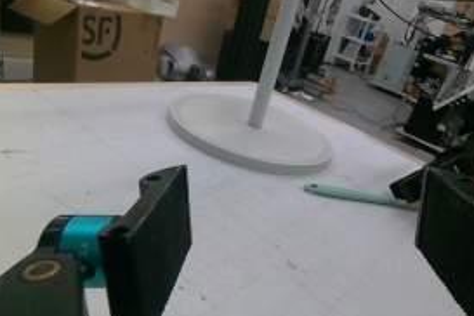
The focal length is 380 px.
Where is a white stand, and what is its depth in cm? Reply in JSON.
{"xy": [278, 144], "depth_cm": 43.6}
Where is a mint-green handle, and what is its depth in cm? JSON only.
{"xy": [327, 190], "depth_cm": 38.3}
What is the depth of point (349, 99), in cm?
378.8
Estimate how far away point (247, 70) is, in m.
1.617
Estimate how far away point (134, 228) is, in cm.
7.1
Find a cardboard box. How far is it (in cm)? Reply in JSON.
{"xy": [96, 42], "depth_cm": 165.3}
